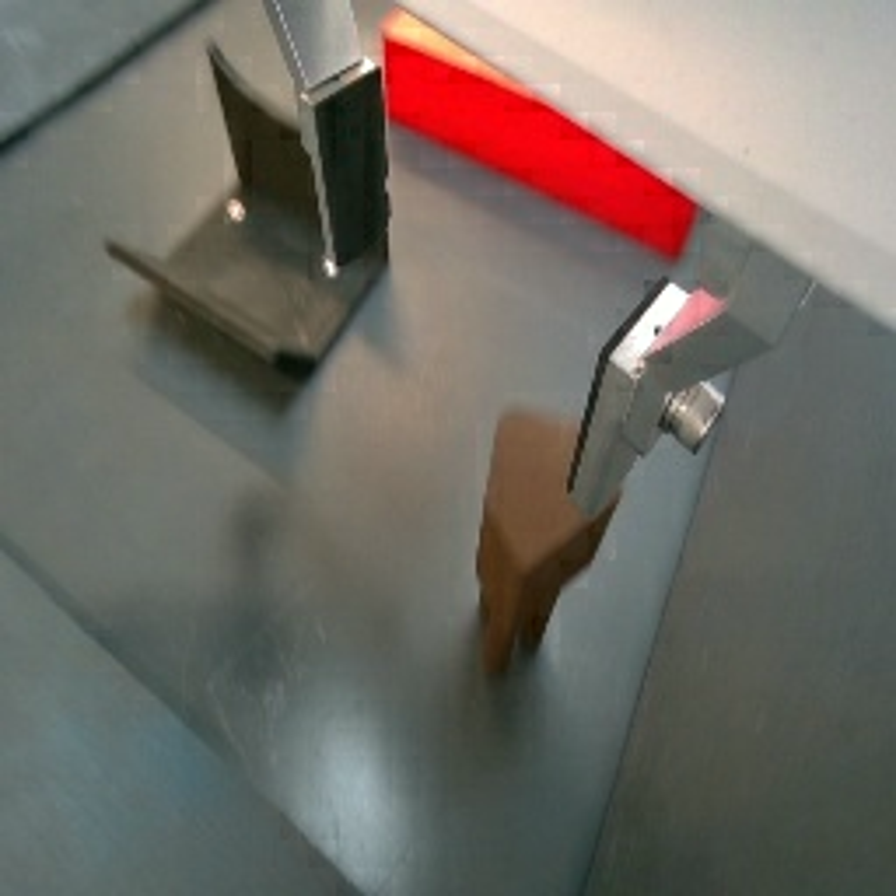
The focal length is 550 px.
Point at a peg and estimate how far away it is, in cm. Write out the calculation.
Position in the image: (530, 148)
Opposite edges: (386, 59), (686, 231)
Size in pixels = √((686 - 386)² + (231 - 59)²) = 346 px
Actual size ≈ 22.5 cm
Depth = focal length × actual size / size in pixels = 550 × 22.5 / 346 = 35.8 cm
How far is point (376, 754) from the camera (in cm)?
22.7
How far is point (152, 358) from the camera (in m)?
0.314
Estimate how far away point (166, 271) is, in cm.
29.4
